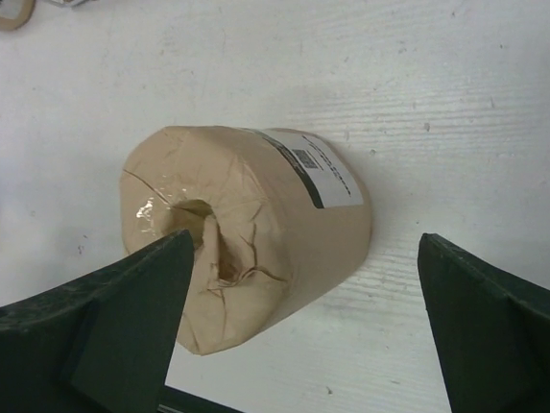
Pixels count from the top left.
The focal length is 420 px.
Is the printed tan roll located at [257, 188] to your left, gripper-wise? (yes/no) yes
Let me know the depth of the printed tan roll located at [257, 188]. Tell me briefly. The printed tan roll located at [257, 188] sits about 7.0 inches away.
